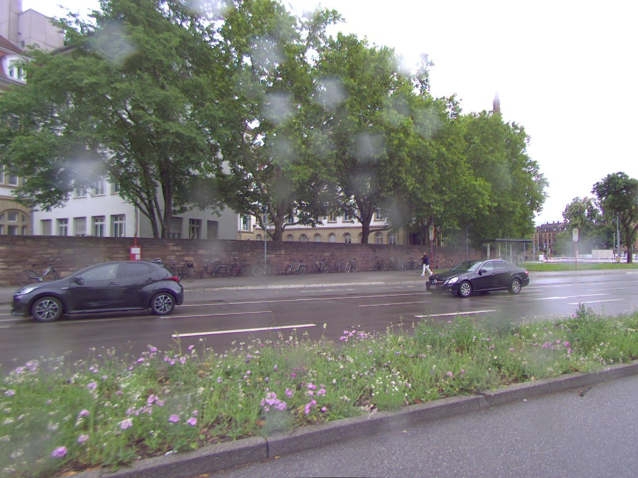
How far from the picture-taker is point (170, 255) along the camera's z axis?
73.5ft

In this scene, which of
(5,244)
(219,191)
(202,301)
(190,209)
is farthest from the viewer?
(190,209)

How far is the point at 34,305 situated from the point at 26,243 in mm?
11537

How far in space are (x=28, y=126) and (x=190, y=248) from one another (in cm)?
908

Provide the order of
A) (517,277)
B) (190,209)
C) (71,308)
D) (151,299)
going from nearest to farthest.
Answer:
(71,308), (151,299), (517,277), (190,209)

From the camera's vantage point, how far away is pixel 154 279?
1100 cm

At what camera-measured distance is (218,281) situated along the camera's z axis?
67.0 ft

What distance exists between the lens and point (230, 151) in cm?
2100

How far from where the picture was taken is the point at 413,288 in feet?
63.7

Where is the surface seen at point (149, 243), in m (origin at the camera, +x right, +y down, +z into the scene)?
(-9.17, 0.22, 21.83)

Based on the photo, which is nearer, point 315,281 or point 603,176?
point 315,281

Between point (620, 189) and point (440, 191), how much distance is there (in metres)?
26.2

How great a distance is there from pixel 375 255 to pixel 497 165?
13492 mm

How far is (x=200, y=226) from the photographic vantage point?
34.1 m

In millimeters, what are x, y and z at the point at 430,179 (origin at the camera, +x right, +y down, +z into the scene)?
(9268, -4786, 32098)

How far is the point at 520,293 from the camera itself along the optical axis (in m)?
16.2

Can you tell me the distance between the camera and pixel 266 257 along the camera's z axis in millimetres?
26042

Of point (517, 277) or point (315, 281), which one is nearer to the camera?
point (517, 277)

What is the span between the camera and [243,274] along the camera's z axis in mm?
24593

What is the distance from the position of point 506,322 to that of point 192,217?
30.8 meters

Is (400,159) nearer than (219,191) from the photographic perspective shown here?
Yes

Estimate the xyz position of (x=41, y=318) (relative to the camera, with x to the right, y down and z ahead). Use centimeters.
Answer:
(-660, 184, 971)

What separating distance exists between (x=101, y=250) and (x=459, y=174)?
82.9 feet
